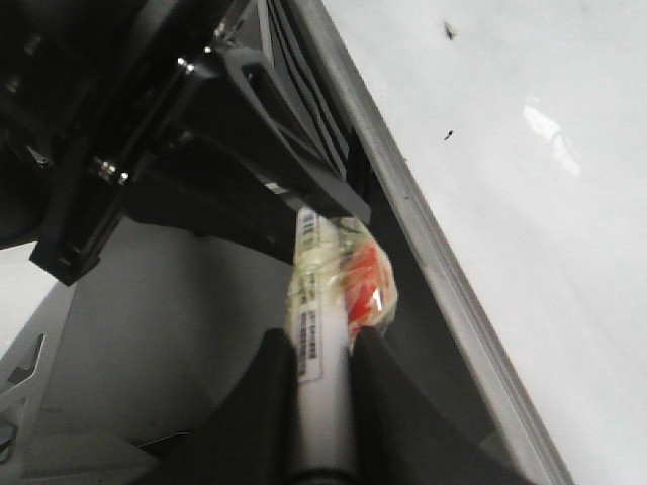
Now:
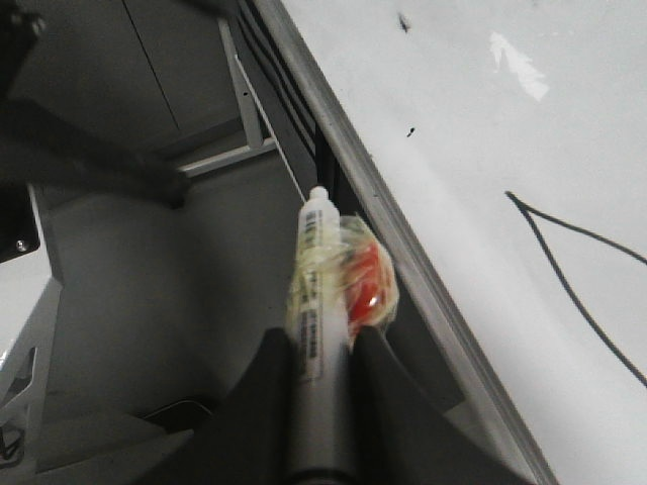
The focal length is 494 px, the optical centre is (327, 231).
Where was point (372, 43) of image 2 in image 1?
[416, 52]
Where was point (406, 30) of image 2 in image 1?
[452, 38]
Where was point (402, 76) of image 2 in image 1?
[444, 81]
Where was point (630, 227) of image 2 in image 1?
out of view
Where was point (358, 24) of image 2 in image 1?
[403, 34]
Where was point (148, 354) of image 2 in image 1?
[151, 380]
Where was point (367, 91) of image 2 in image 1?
[407, 97]
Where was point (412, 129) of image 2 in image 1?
[451, 133]
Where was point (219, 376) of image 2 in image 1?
hidden
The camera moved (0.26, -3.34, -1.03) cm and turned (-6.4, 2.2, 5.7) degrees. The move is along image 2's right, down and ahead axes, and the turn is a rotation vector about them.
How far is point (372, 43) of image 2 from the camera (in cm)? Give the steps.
Match in image 1: (416, 52)
Lens distortion: small
Corrected for the turn = (416, 52) rotated by (6.4, -2.2, -5.7) degrees = (379, -20)
Shift in y = -20 - 43 = -63 px
Pixels from centre = -20 - 231 = -251 px
Depth = (focal length × move down - pixels from centre × move ahead) / shift = (494 × (-3.34) - (-251) × (-1.03)) / (-63) = (-1649.96 - 258.53) / (-63) = -1908.49 / (-63) = 30.3 cm
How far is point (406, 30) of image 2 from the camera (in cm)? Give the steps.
Match in image 1: (452, 38)
Lens distortion: small
Corrected for the turn = (452, 38) rotated by (6.4, -2.2, -5.7) degrees = (415, -38)
Shift in y = -38 - 30 = -68 px
Pixels from centre = -38 - 231 = -269 px
Depth = (focal length × move down - pixels from centre × move ahead) / shift = (494 × (-3.34) - (-269) × (-1.03)) / (-68) = (-1649.96 - 277.07) / (-68) = -1927.03 / (-68) = 28.3 cm
